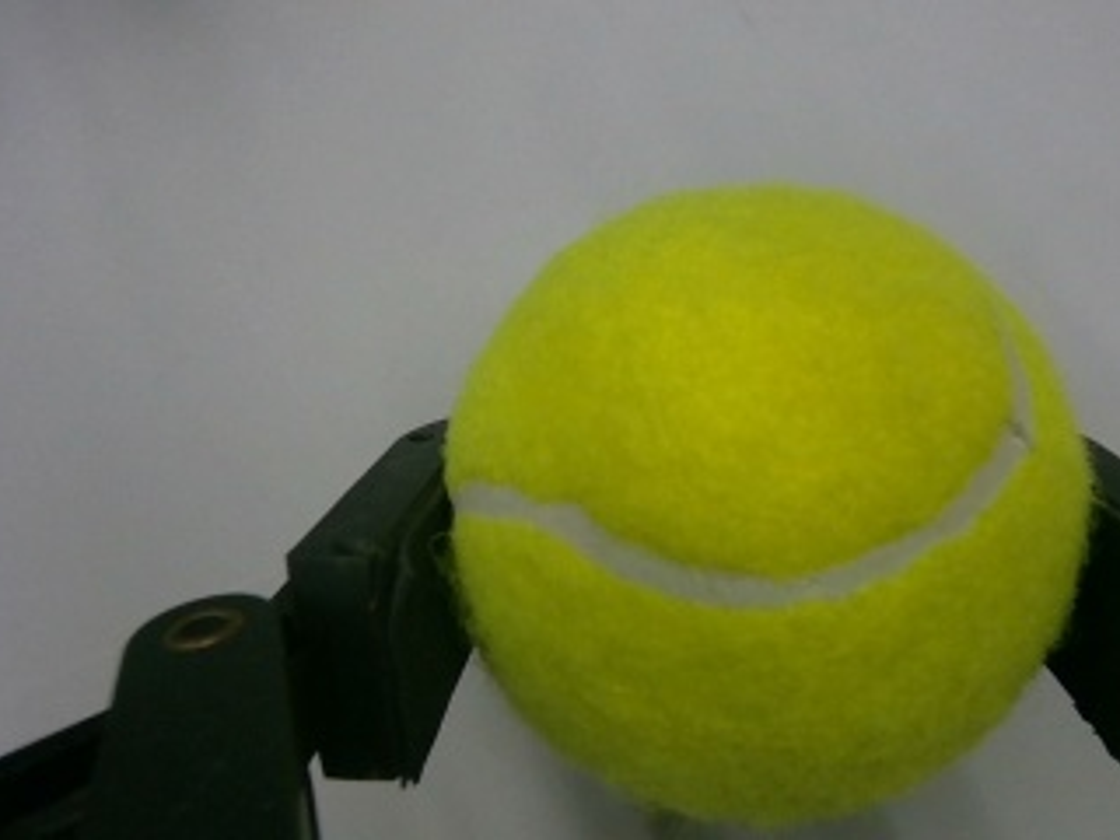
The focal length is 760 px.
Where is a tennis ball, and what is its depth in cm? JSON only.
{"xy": [764, 453], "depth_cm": 5.9}
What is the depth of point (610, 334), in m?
0.065
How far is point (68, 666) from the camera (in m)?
0.127
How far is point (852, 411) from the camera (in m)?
0.061
